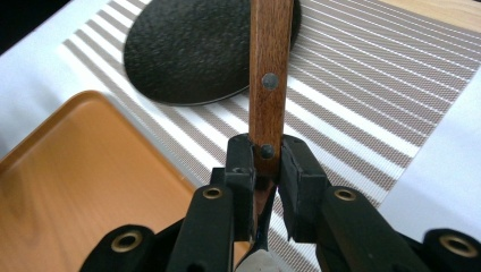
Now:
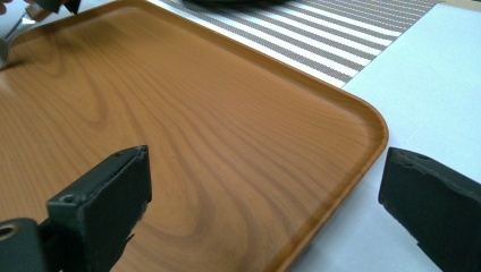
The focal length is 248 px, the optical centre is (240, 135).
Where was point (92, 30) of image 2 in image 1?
[56, 149]
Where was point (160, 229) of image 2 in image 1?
out of view
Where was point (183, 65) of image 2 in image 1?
[151, 227]
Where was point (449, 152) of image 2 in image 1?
out of view
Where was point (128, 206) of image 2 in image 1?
on the gripper
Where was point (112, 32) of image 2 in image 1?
[76, 154]
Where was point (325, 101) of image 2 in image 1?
out of view
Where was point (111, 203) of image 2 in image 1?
on the gripper
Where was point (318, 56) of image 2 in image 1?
hidden
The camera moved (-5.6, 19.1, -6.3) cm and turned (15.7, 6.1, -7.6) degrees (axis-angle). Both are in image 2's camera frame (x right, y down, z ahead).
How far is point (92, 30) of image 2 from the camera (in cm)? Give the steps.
In image 1: (56, 149)
Lens distortion: small
Without the rotation = (56, 149) rotated by (-15.7, -6.1, 7.6) degrees = (-3, 194)
Disparity in y = 194 - 30 = 164 px
Pixels from centre = 194 - 135 = 59 px
Depth = (focal length * move down - pixels from centre * move ahead) / disparity = (248 * 19.1 - 59 * (-6.3)) / 164 = (4736.8 - (-371.7)) / 164 = 5108.5 / 164 = 31.1 cm
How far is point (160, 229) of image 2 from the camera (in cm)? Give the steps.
In image 1: out of view, so can't triangulate
Depth ≈ 13.5 cm
